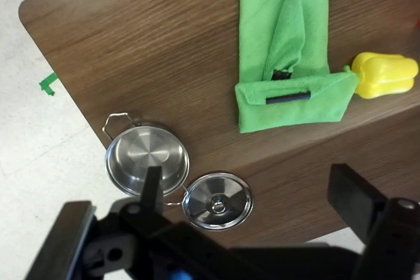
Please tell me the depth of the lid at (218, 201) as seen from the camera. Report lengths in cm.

I'd say 42.4 cm.

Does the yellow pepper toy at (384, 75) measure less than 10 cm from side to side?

yes

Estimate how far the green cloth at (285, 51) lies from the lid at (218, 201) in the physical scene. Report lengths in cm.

It's about 21.7 cm.

